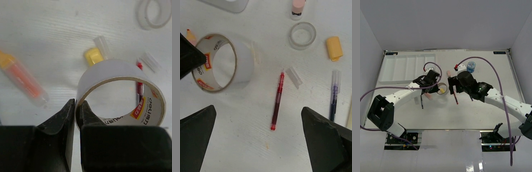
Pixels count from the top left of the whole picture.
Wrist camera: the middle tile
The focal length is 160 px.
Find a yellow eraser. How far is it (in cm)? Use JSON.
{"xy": [334, 47], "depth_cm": 29.9}
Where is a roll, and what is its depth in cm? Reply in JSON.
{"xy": [230, 62], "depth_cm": 33.5}
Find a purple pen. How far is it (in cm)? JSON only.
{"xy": [334, 96], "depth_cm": 30.4}
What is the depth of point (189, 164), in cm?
10.1
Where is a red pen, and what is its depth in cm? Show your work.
Position in the image: (277, 100)
Edge pixels: (272, 130), (283, 71)
Size in pixels = √((283 - 272)² + (130 - 71)²) = 60 px
Actual size ≈ 11.7 cm
Depth = focal length · actual size / size in pixels = 160 · 11.7 / 60 = 31.2 cm
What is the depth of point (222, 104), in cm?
33.4
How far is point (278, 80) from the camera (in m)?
0.324
